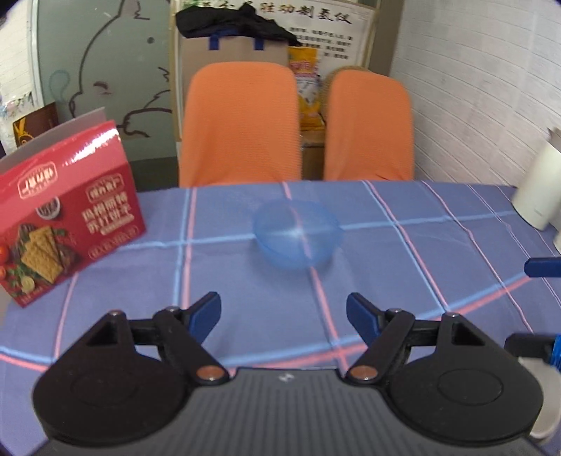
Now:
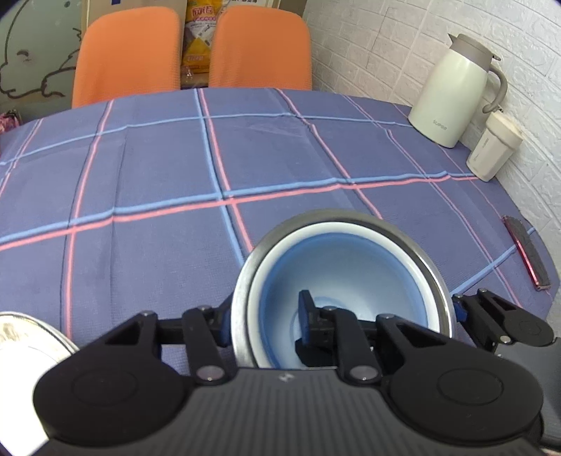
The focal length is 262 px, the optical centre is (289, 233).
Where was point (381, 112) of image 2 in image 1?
[495, 201]
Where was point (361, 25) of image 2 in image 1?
[455, 94]
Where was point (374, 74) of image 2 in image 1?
[470, 147]
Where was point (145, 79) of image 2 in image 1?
[265, 143]
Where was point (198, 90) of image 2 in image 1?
[367, 185]
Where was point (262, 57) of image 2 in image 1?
[373, 127]
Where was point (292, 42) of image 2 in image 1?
[397, 111]
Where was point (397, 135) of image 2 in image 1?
[512, 227]
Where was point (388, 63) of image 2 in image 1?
[484, 138]
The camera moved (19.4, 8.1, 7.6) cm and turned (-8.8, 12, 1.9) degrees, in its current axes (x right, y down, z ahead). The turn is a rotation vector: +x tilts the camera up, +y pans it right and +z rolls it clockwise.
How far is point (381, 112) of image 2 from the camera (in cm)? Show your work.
Match in image 1: (495, 201)
Lens distortion: too large to triangulate
Estimated depth ≈ 48.8 cm
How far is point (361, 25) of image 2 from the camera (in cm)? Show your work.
Match in image 1: (455, 94)
Lens distortion: too large to triangulate
Estimated depth ≈ 68.4 cm
